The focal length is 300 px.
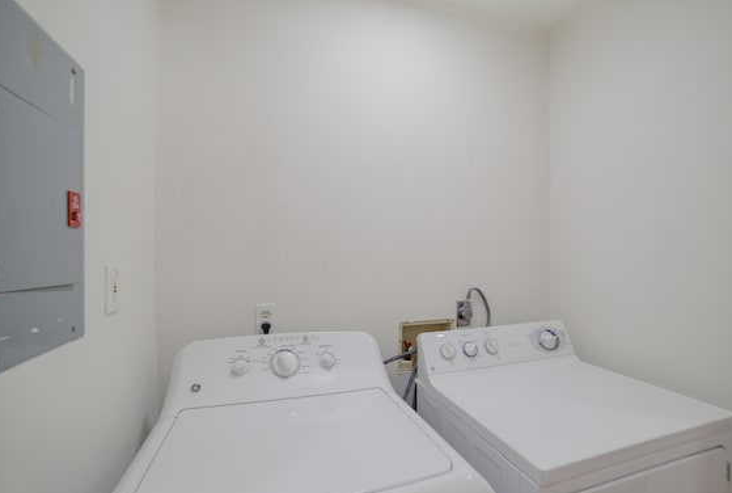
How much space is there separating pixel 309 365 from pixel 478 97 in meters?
1.45

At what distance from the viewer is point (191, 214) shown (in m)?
1.16

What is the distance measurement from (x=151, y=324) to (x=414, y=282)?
1.02 meters

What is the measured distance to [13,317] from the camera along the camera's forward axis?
0.48 meters

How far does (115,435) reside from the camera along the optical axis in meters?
0.81

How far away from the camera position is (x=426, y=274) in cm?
139

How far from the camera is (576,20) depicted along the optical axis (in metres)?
1.48

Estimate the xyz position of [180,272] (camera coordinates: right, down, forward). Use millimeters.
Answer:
(-673, 98, 1146)

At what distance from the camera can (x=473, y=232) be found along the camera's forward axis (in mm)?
1465

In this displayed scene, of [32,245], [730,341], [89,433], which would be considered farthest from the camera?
[730,341]

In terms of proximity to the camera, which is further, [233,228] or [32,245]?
[233,228]

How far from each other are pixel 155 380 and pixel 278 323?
0.46 meters

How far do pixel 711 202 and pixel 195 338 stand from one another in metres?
1.86

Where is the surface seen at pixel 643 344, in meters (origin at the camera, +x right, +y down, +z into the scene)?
(1.11, 0.39, 1.13)

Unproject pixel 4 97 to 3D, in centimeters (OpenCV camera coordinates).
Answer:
(-51, -21, 48)

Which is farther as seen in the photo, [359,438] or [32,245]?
[359,438]

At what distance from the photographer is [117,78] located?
86 centimetres

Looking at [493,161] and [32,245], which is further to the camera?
[493,161]

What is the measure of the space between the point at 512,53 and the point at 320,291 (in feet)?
5.10

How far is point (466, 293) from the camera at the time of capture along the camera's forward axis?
1.44m

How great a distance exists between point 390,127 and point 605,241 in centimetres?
108

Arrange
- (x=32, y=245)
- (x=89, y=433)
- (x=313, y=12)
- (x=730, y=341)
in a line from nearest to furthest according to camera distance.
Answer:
1. (x=32, y=245)
2. (x=89, y=433)
3. (x=730, y=341)
4. (x=313, y=12)

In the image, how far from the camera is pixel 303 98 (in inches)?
50.5
